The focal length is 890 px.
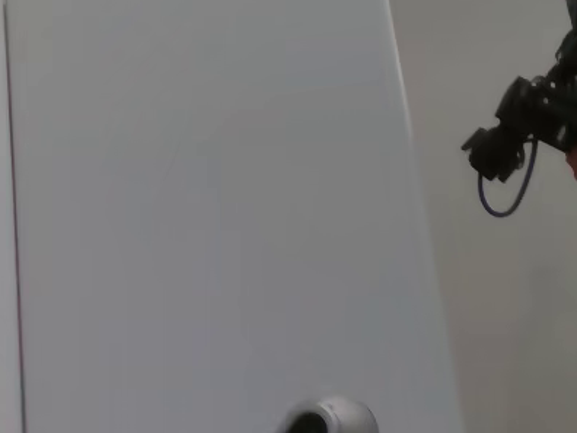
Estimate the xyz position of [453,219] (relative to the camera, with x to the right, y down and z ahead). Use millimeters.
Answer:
(419, 7, 2259)

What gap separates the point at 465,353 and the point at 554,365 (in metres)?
0.20

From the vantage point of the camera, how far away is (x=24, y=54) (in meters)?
0.87

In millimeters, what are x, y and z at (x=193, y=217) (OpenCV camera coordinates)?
(-87, 1, 804)

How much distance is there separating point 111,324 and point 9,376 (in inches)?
3.77

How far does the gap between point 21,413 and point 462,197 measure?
65.10 inches

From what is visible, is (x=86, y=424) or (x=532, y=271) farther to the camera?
(x=532, y=271)

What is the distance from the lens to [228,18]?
841mm

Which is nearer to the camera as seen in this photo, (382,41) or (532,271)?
(382,41)

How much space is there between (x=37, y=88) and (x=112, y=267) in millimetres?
199

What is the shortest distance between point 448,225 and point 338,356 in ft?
5.07

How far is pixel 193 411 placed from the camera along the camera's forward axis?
767mm

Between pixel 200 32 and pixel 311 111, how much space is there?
0.14m

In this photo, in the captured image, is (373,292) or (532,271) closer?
(373,292)

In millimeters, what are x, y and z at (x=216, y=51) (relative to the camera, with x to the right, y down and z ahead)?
(-68, -157, 836)

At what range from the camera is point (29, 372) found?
79.8cm

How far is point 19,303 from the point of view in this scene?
32.01 inches

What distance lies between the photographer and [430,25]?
2468mm

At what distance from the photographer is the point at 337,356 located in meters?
0.76

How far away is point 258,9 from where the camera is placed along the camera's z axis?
2.749ft

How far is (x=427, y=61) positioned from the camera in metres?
2.44
